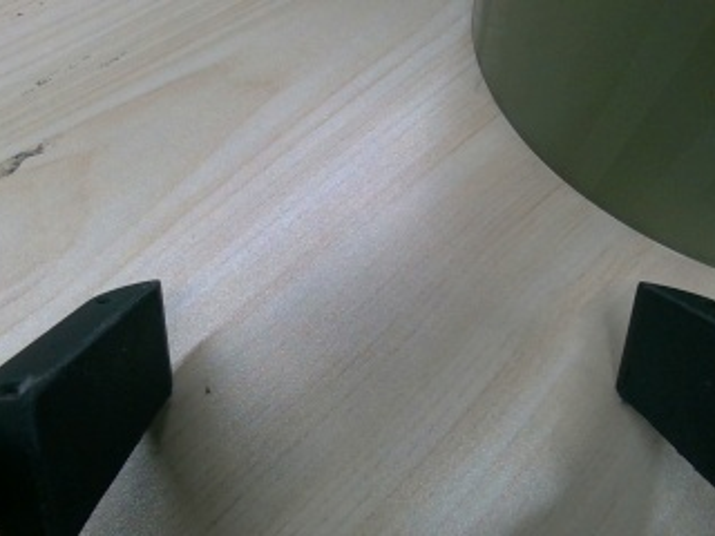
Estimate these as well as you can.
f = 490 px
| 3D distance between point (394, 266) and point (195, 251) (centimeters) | 4.6 |
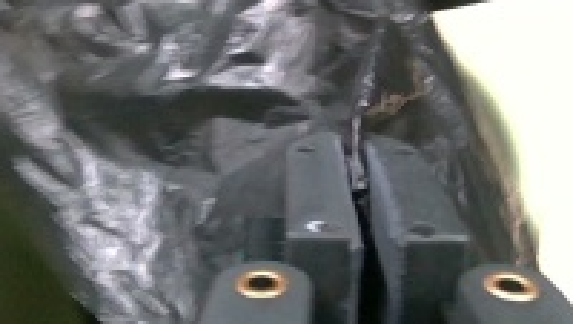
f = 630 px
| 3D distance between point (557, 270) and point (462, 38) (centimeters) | 28.7 |
